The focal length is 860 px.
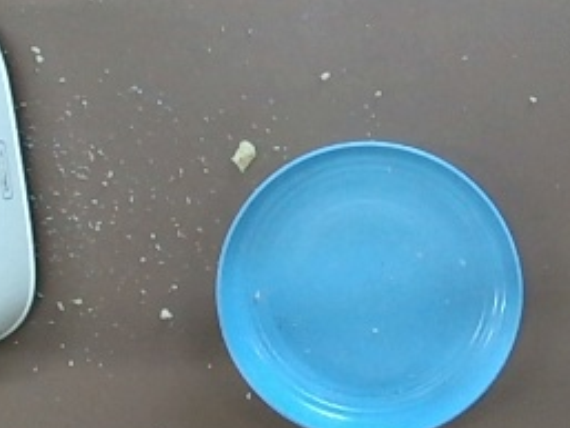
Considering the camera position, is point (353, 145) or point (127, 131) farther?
point (127, 131)

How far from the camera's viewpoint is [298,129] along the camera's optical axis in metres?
0.570

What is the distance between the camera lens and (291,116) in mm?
569

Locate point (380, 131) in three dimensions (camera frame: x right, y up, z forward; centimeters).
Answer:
(6.3, 5.4, 56.5)

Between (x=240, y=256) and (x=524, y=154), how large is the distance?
19.8 cm

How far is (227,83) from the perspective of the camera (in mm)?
570

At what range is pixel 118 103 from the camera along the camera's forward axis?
57.9 cm

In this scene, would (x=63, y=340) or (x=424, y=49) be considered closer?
(x=424, y=49)

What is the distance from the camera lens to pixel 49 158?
0.588 metres

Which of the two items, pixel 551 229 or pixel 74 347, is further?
pixel 74 347

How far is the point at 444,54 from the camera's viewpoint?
554 mm

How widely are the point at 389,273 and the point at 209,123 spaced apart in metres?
0.156

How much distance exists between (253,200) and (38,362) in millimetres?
195

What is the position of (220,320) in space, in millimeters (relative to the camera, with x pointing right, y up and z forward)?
(-41, -69, 565)

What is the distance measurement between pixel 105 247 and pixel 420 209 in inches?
8.46

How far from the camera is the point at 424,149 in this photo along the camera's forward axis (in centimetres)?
56.3

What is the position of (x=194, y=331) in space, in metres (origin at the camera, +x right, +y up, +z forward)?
(-0.062, -0.080, 0.594)

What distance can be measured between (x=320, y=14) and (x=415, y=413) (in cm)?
27.0

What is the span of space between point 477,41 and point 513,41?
23mm

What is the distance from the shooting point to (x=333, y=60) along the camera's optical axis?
0.561m

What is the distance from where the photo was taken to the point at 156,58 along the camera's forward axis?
573 millimetres
